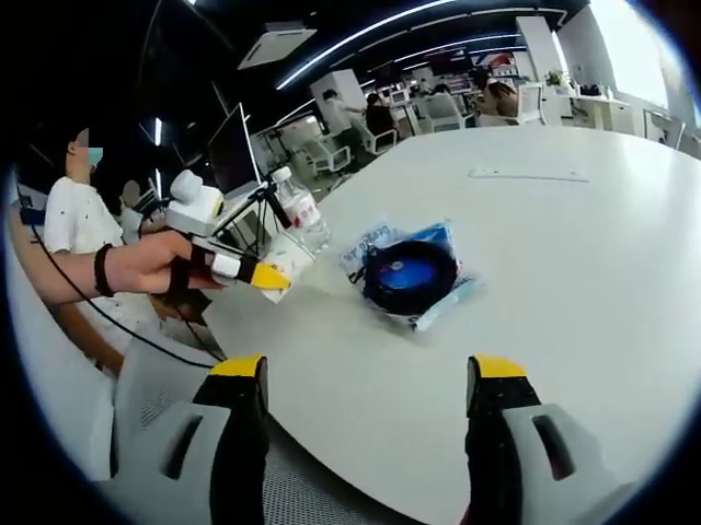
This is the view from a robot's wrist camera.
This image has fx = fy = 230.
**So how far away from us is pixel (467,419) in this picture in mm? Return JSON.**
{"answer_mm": 138}

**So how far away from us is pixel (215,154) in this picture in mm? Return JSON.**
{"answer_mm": 637}

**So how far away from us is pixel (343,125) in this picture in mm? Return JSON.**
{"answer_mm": 3196}

